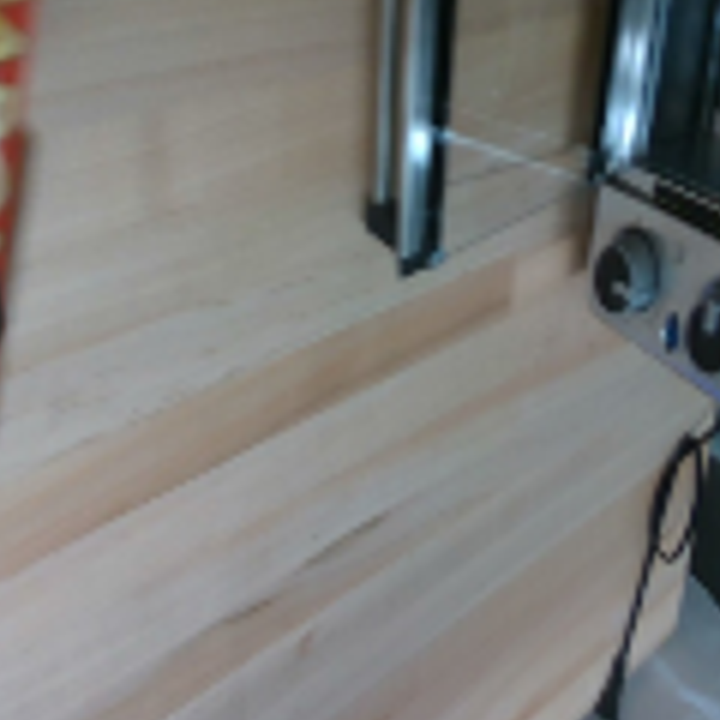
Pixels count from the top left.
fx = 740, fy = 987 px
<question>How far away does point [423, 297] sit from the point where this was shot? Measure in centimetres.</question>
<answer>Point [423, 297] sits about 43.6 centimetres away.</answer>
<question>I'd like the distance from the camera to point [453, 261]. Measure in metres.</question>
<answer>Its depth is about 0.444 metres.</answer>
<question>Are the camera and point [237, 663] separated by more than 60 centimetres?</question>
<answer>no</answer>
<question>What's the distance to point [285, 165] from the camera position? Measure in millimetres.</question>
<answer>Looks like 354 millimetres.</answer>
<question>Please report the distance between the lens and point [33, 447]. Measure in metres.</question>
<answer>It's about 0.323 metres away.</answer>
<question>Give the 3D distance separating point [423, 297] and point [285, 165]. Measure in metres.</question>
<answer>That's roughly 0.118 metres.</answer>
